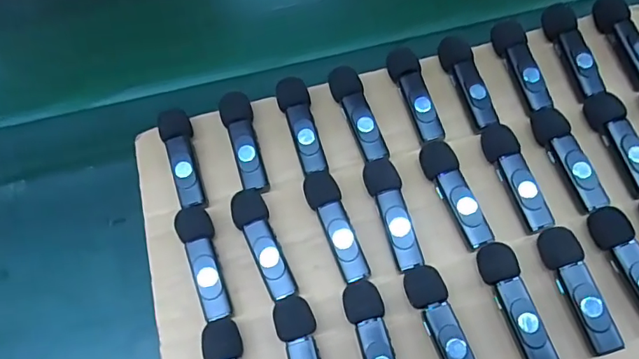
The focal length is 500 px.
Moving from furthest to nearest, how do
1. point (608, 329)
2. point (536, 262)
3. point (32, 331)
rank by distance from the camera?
point (32, 331), point (536, 262), point (608, 329)

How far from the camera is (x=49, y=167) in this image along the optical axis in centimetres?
35.8

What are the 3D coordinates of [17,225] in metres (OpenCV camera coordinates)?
(-0.207, 0.031, 0.342)

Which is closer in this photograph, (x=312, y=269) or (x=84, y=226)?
(x=312, y=269)

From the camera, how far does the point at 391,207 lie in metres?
0.275

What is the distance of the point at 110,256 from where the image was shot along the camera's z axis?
1.097ft

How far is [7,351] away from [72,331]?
1.68 inches

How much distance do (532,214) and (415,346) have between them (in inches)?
3.76

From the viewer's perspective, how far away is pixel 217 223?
0.959 feet

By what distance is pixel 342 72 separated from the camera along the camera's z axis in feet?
1.016

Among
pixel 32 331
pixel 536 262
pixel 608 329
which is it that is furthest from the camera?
pixel 32 331

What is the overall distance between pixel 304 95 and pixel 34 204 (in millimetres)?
205

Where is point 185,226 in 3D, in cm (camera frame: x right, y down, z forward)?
(-7.5, 2.6, 27.9)

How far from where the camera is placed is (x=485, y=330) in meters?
0.263

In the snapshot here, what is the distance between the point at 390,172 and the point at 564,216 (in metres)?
0.101

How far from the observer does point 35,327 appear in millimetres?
319

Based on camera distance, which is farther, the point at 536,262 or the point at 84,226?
the point at 84,226

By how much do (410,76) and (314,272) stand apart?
13.2 cm

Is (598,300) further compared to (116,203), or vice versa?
(116,203)

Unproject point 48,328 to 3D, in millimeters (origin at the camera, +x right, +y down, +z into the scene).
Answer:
(-173, 95, 318)

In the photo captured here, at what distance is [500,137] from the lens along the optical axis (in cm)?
29.3

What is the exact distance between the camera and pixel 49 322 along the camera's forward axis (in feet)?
1.049

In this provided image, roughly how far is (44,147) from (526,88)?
0.335 meters
